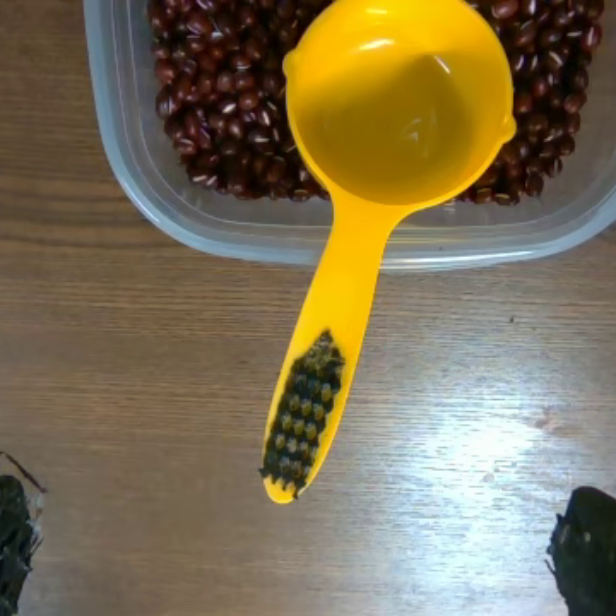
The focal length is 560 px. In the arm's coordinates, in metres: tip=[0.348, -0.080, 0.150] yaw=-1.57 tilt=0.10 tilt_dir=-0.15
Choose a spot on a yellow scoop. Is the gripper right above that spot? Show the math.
Yellow scoop: at (399, 103)
Where the gripper would land: (297, 350)
Offset right in the picture ≈ 0.030 m
Offset up in the picture ≈ 0.067 m
Picture right, in the arm's axes = (cos(yaw), sin(yaw)) = (cos(-1.57), sin(-1.57)) = (0.001, -1.000)
Picture up, in the arm's axes = (-sin(yaw), cos(yaw)) = (1.000, 0.001)
Move = offset right × picture right + offset up × picture up = 0.030 × (0.001, -1.000) + 0.067 × (1.000, 0.001) = (0.067, -0.030) m
Target = tip + move = (0.348, -0.080) + (0.067, -0.030) = (0.415, -0.110) m
Distance to move = √(0.067² + (-0.030)²) = 0.073 m
Lined up (within 0.02 m)? 0.073 ≥ 0.02, so no
